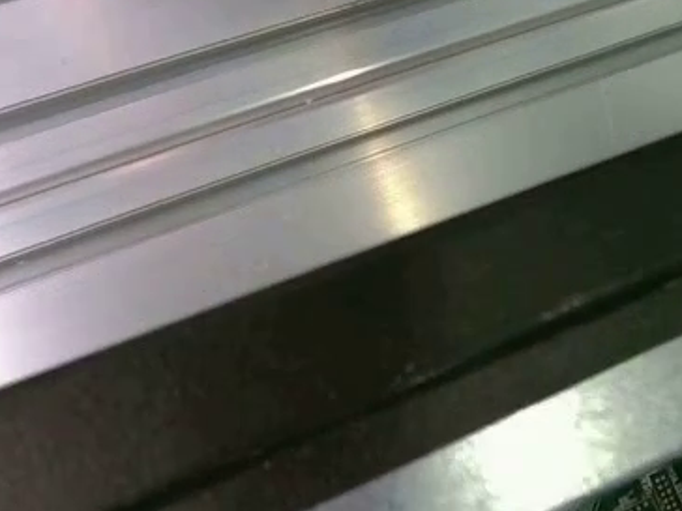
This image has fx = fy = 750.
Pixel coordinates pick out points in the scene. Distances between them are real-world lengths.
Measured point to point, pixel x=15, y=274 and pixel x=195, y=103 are 2.8 in apart.
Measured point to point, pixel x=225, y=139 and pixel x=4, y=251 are 2.8 in apart.
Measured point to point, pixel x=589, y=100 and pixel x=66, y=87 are 6.5 in apart.
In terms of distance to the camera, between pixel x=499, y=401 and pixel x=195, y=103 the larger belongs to pixel x=195, y=103.
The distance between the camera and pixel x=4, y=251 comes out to 8.1 in.
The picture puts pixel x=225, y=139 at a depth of 8.9 in.
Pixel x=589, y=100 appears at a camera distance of 9.8 in.
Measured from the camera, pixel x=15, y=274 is 8.1 in away.
